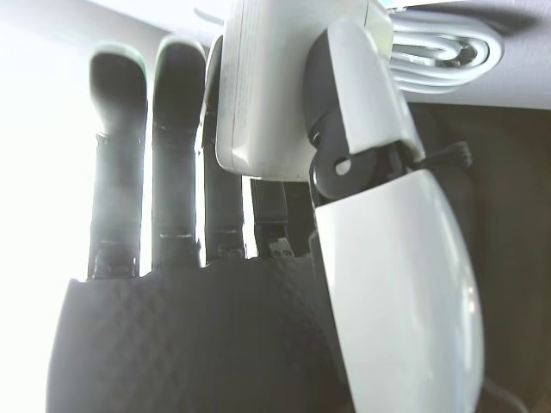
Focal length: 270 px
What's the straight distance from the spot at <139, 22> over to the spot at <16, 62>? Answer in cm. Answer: 13.9
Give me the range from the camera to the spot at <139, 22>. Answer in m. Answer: 0.323
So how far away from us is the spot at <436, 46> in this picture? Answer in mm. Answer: 200
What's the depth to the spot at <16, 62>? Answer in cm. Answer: 26.7
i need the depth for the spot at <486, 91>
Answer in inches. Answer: 15.5
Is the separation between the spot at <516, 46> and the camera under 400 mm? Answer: Yep.
